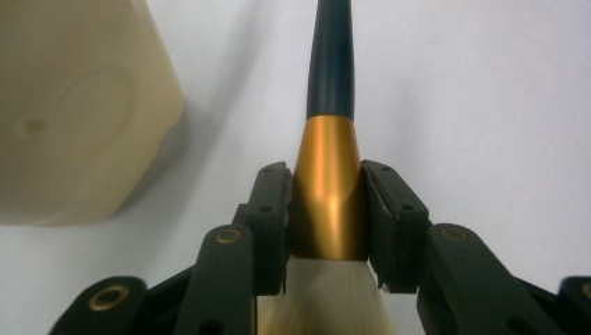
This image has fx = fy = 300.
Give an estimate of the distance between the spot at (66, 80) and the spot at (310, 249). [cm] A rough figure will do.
About 8 centimeters
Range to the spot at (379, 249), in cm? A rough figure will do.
About 8 centimeters
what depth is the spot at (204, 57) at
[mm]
About 165 millimeters
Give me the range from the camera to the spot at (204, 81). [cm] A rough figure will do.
About 16 centimeters
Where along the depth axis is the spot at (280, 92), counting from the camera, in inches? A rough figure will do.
About 7 inches
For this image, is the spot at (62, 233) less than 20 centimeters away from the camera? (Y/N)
Y
